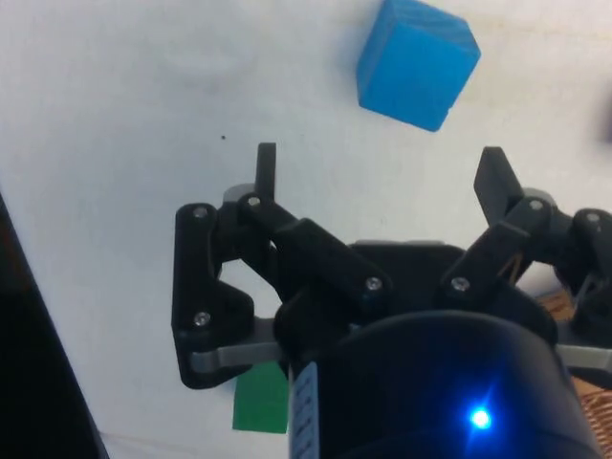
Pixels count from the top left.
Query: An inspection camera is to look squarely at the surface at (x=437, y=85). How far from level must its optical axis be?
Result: 88°
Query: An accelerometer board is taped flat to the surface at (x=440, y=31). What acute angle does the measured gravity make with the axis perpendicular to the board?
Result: 89°
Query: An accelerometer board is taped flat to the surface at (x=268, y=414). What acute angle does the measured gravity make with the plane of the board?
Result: 89°
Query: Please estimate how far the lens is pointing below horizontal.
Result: 51°
